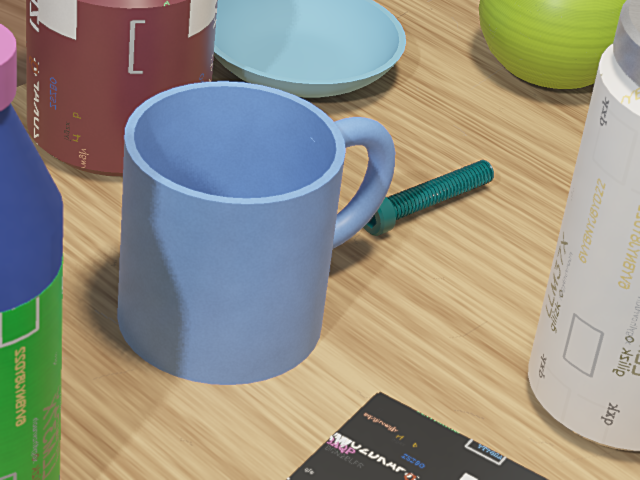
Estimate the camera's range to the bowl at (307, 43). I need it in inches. 29.1in
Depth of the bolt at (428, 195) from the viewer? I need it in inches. 25.2in
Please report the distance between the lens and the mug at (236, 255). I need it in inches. 20.6in
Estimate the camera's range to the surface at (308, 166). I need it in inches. 22.5in
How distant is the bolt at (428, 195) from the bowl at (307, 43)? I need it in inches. 5.1in
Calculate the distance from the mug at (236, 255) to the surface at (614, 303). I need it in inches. 4.7in
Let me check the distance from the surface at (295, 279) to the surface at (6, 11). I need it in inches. 10.6in
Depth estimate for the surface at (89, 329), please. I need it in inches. 22.5in
